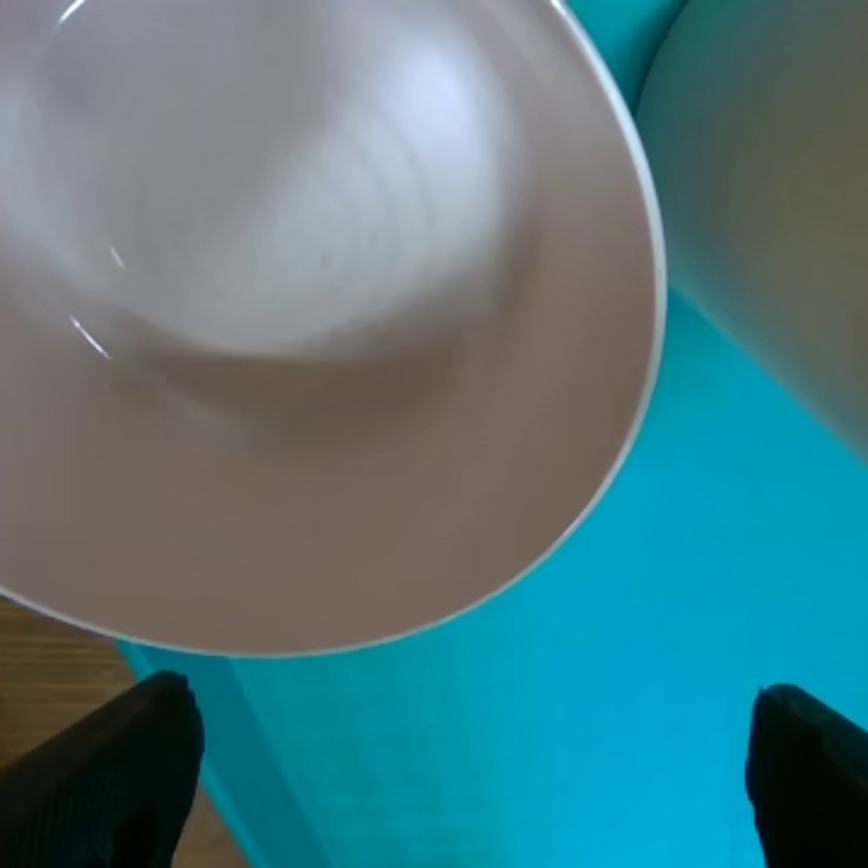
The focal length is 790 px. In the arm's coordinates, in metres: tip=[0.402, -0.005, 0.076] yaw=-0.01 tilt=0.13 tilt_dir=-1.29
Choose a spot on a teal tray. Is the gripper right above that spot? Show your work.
Teal tray: pixel (519, 739)
Going straight down, the gripper lands at: (463, 470)
Gap right in the picture ≈ 0.016 m
Gap up in the picture ≈ -0.123 m
Picture right, in the arm's axes = (cos(yaw), sin(yaw)) = (cos(-0.01), sin(-0.01)) = (1.000, -0.010)
Picture up, in the arm's axes = (-sin(yaw), cos(yaw)) = (0.010, 1.000)
Move = gap right * picture right + gap up * picture up = 0.016 * (1.000, -0.010) + (-0.123) * (0.010, 1.000) = (0.015, -0.123) m
New position = tip + move = (0.402, -0.005) + (0.015, -0.123) = (0.417, -0.128) m
Length of the move = sqrt(0.015^2 + (-0.123)^2) = 0.124 m
Lined up (within 0.02 m)? 0.124 >= 0.02, so no
